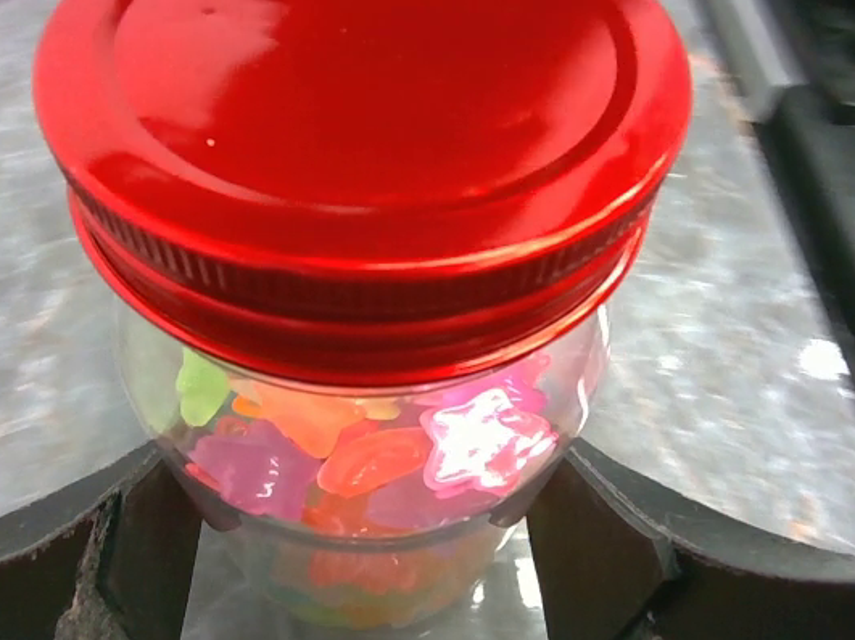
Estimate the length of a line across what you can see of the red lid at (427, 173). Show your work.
True size ≈ 4.9 cm
Endpoints: (66, 173), (664, 173)
Size in pixels = 664 − 66 = 598 px
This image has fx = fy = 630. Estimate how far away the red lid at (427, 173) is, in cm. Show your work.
Distance from the camera = focal length × true size / size in pixels = 630 × 4.9 / 598 = 5.2 cm
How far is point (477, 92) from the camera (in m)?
0.056
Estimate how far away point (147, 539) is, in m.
0.102
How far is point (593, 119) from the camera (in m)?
0.054
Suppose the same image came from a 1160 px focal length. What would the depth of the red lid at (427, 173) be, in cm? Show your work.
Distance from the camera = focal length × true size / size in pixels = 1160 × 4.9 / 598 = 9.5 cm
